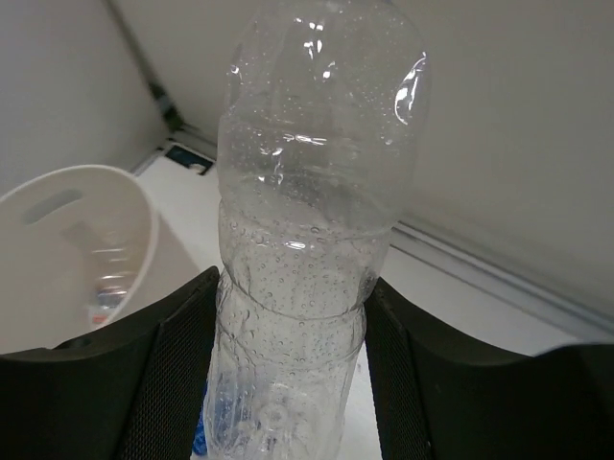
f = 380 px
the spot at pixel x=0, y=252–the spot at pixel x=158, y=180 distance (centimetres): 34
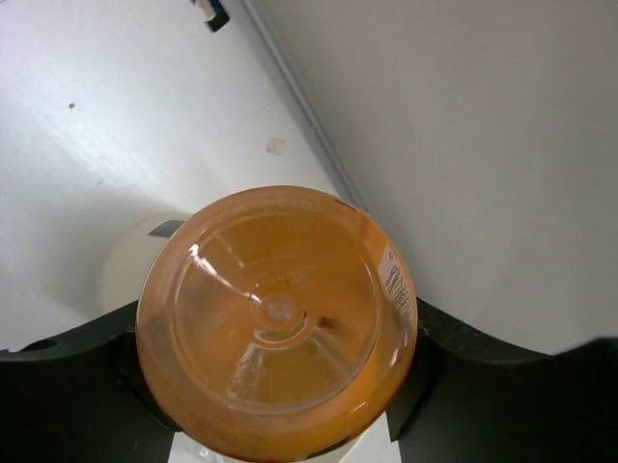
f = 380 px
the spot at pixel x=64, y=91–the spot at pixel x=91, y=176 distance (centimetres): 8
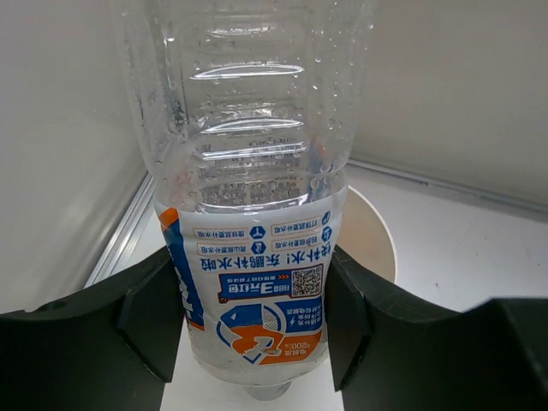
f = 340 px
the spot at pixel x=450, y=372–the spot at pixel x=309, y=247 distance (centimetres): 6
